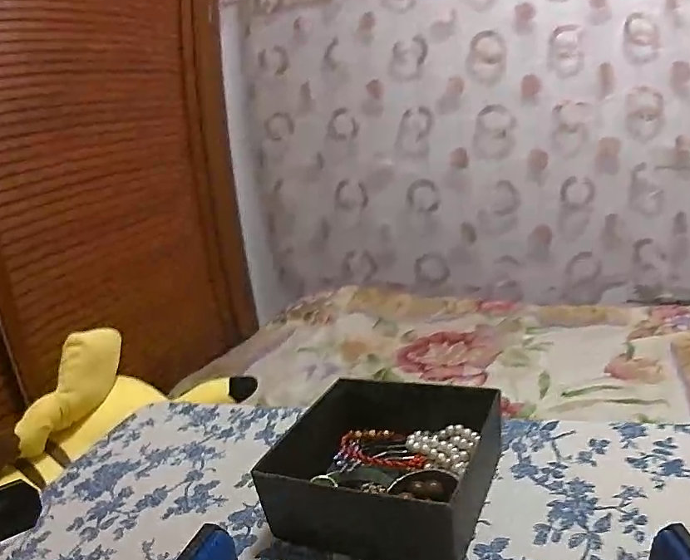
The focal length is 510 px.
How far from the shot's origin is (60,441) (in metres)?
0.662

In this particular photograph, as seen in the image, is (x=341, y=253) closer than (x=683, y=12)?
No

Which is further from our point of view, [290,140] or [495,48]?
[290,140]

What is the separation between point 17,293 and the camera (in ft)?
2.782

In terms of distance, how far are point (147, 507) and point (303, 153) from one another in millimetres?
2112

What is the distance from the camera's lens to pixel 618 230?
1897 mm

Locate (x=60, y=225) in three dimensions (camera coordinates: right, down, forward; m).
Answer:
(-0.599, -0.142, 0.957)

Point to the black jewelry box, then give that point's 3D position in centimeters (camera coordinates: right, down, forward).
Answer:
(381, 473), at (2.4, 13.5, 34.2)

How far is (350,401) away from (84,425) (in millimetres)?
518

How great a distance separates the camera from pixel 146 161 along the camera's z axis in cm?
121.2

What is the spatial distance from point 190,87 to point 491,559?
4.603 ft

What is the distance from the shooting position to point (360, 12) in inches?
81.29

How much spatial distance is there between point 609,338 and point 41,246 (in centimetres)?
131.6

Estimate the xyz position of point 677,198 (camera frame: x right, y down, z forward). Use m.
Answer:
(1.305, -0.398, 1.751)

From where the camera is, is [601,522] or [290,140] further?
[290,140]

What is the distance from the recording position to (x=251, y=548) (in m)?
0.299

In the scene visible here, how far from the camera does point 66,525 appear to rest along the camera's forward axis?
1.153 feet

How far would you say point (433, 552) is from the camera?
0.246 meters
